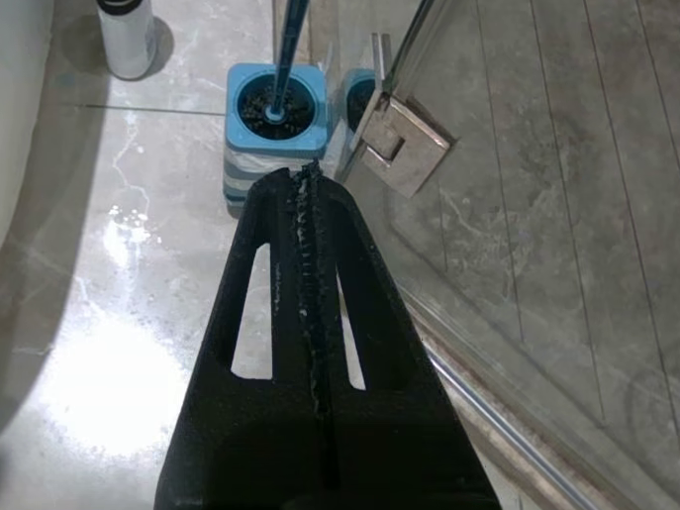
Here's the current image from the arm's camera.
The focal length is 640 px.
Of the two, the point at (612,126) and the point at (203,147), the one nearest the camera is the point at (612,126).
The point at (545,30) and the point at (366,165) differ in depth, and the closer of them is the point at (545,30).
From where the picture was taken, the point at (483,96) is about 415 mm away.
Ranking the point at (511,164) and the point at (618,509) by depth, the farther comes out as the point at (618,509).
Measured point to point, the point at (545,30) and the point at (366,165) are 218 mm apart.
